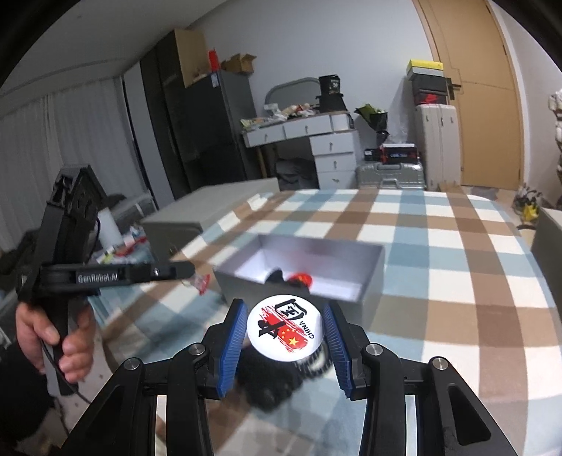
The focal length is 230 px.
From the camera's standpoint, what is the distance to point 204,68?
202.6 centimetres

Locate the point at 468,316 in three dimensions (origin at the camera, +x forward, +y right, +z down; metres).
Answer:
(0.173, 0.208, 0.092)

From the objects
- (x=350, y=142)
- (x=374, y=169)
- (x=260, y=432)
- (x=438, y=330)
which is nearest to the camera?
(x=260, y=432)

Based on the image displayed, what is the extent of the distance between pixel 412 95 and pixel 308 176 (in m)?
1.27

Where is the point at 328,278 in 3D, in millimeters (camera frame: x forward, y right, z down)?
(296, 64, 67)

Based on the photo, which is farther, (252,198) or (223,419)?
(252,198)

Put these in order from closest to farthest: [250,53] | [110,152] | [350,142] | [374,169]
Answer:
[374,169], [350,142], [250,53], [110,152]

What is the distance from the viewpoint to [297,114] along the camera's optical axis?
5.742ft

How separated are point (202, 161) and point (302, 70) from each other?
139.7 cm

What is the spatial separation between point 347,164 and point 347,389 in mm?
1793

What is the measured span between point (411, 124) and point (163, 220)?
2.06 meters

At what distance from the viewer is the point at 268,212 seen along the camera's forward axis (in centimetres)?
60.9

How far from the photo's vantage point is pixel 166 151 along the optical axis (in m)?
2.52

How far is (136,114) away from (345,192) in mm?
3196

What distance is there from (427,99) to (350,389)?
1.86m

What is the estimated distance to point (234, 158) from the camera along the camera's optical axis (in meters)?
2.07

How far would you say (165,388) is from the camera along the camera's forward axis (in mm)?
58

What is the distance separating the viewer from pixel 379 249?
0.780ft

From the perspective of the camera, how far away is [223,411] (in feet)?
0.50

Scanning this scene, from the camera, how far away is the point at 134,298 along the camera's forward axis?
358 millimetres

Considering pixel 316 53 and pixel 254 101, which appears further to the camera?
pixel 254 101

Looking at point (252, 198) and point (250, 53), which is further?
point (250, 53)

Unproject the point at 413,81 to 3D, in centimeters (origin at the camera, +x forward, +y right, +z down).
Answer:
(131.0, 103.6, -120.6)
